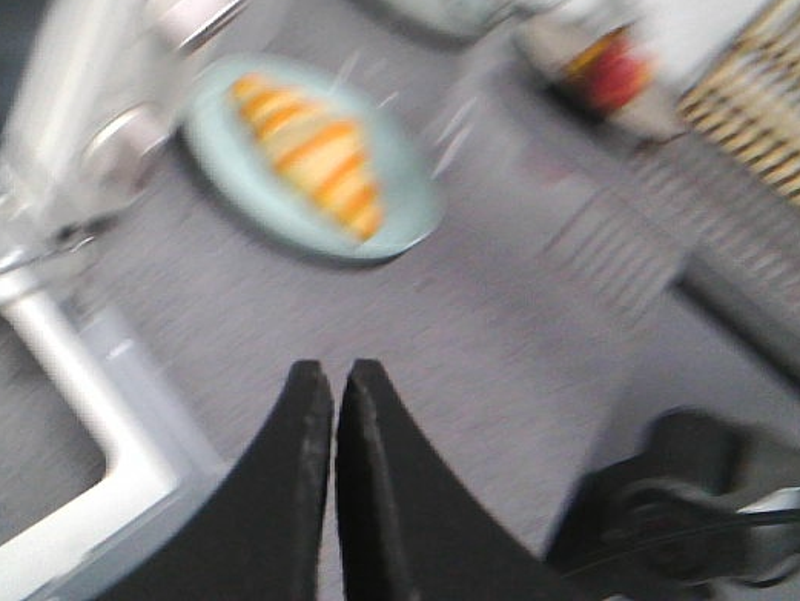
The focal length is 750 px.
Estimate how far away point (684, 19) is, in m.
0.970
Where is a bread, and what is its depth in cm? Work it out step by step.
Position in the image: (314, 146)
Endpoints: (240, 78), (382, 203)
Apparent size = sqrt((382 - 240)**2 + (203 - 78)**2) = 189 px
True size ~ 14.3 cm
Distance from the camera = focal length * true size / apparent size = 750 * 14.3 / 189 = 56.7 cm
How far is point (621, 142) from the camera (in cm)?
92.7
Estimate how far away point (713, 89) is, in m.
0.978
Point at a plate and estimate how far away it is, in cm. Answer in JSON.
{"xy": [232, 162], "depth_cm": 51.4}
